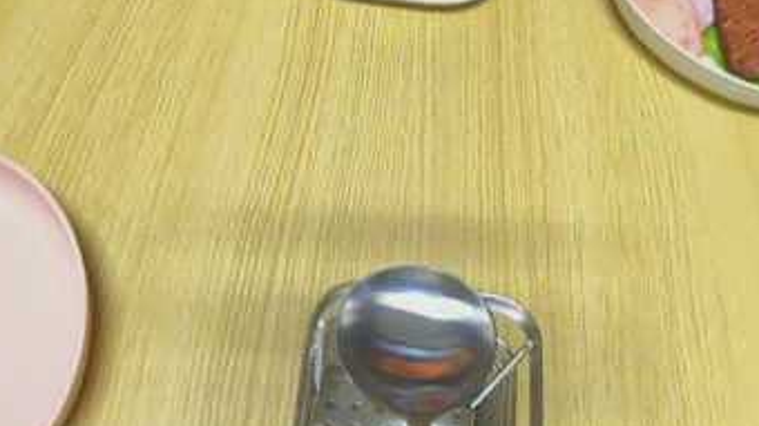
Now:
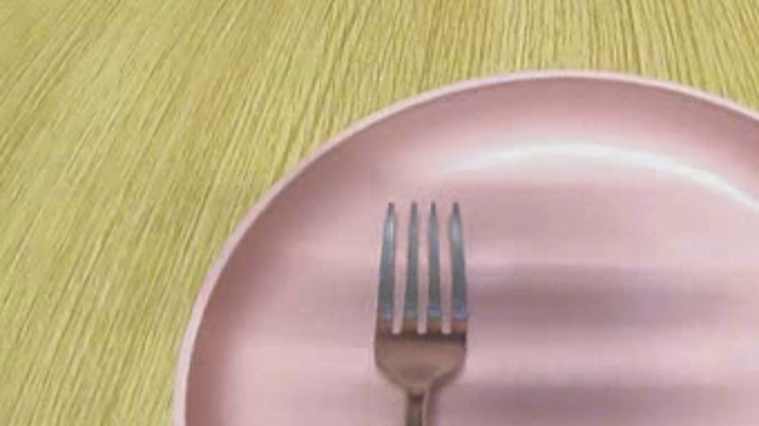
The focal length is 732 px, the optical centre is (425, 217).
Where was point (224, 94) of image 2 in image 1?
out of view
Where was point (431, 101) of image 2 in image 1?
out of view
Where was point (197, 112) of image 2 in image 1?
out of view
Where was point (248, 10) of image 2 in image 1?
out of view
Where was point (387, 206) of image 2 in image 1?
out of view
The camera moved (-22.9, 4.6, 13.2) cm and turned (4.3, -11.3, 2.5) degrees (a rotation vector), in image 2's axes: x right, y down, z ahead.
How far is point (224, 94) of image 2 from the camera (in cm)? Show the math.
Same point in image 1: out of view, so can't triangulate
Depth by eye ≈ 27.8 cm
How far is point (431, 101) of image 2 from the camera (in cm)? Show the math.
Same point in image 1: out of view, so can't triangulate
Depth by eye ≈ 22.3 cm
